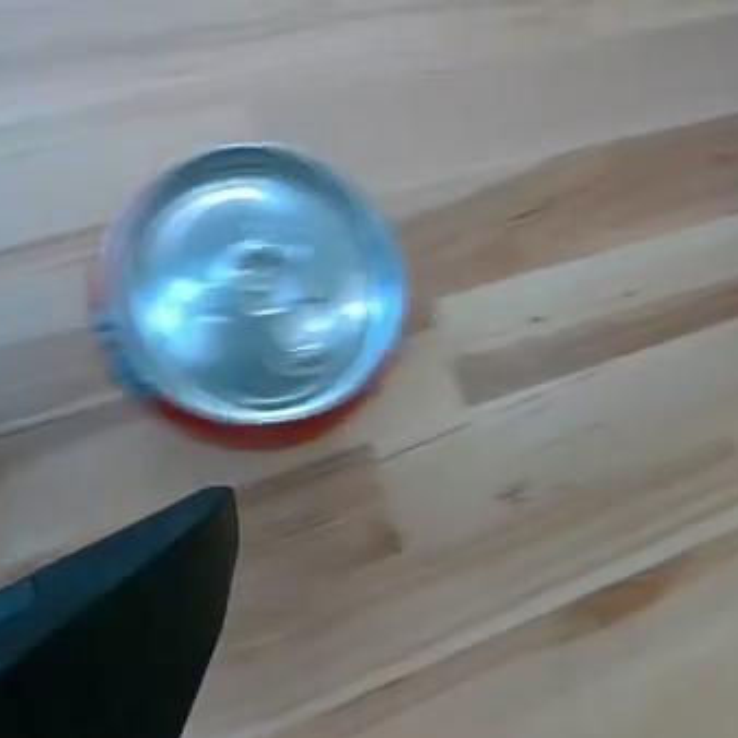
- how much further does the gripper need to advance to be level with the can near 250,287
Reply in plain English.
- 39 mm or so.
- Is the can near 250,287 found on the right side of the jaws from the camera's view? (Y/N)
- N.
- Relative to the claw's center line in the wrist camera, how far up or down is the can near 250,287? Reply in plain English.
- 29 mm up in the tool frame.
